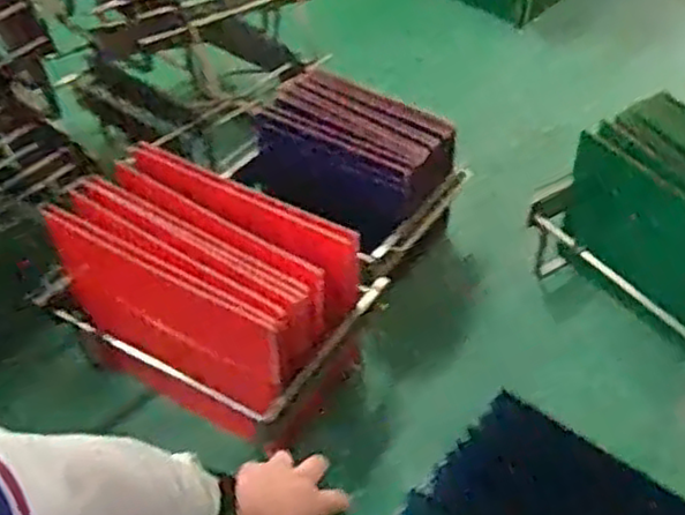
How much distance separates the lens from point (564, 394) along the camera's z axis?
2.001 m

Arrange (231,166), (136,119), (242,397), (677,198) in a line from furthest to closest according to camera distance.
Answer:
(136,119) > (231,166) > (677,198) > (242,397)

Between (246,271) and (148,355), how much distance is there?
0.343 metres

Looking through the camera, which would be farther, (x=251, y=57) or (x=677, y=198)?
(x=251, y=57)

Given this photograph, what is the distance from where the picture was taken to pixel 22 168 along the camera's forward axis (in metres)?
1.937

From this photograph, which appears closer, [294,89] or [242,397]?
[242,397]

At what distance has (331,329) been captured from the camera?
65.69 inches

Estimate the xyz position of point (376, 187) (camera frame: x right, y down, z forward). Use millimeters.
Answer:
(84, -168, 1941)

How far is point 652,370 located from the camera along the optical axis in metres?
1.881

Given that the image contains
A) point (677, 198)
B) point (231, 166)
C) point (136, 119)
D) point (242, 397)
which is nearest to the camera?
point (242, 397)

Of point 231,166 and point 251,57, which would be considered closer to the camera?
point 231,166

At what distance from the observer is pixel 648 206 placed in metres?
1.905

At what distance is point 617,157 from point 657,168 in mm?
104

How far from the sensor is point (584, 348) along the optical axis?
1999 mm

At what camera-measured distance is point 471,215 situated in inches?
85.47

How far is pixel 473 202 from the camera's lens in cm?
216.4

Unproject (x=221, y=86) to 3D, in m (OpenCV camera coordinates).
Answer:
(-0.375, -0.538, 2.595)

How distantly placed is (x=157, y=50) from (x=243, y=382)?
44.73 inches

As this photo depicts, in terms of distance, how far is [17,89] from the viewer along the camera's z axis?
5.985 ft

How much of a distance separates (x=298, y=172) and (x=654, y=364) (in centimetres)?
100.8

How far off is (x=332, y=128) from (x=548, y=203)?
594 mm

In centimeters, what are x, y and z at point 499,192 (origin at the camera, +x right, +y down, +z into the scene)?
(42.7, -17.7, 213.6)

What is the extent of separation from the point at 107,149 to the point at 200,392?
1139mm
